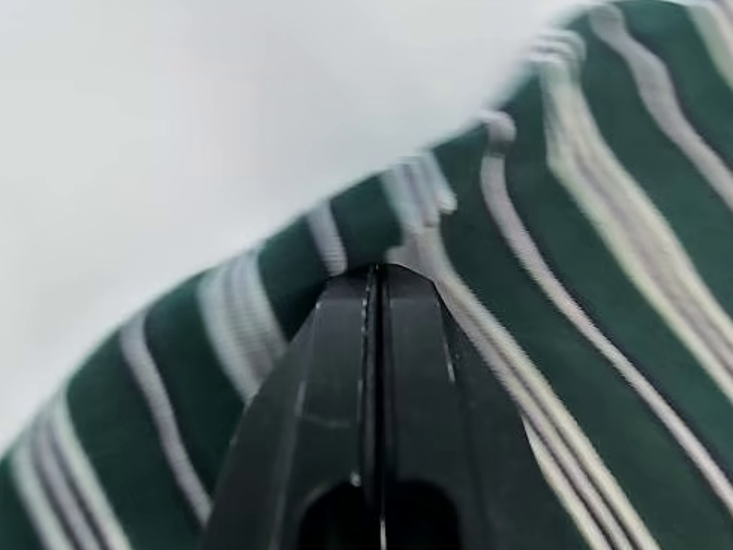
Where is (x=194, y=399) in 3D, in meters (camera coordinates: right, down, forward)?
(-0.033, 0.024, 0.088)

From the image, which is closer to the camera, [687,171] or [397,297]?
[397,297]

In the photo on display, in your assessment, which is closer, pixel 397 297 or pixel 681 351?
pixel 397 297

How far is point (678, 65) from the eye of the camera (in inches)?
4.36

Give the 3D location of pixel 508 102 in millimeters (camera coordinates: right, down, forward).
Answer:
(32, -39, 102)

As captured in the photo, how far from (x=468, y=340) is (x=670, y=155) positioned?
0.258ft

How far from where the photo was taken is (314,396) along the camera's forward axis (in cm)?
6.0

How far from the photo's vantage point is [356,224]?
0.299 ft

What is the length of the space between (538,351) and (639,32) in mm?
82

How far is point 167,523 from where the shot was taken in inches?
3.32

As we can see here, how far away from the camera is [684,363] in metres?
0.103

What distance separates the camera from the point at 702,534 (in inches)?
3.80

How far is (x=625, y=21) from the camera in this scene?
0.111 metres

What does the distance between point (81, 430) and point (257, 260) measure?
46mm

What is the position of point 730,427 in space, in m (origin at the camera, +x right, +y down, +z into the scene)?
(0.082, 0.034, 0.102)

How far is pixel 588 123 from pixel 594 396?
0.061 metres

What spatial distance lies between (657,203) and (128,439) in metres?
0.124

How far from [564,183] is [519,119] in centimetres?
1.8

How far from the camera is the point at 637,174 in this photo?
0.346ft

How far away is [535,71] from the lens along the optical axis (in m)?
0.104
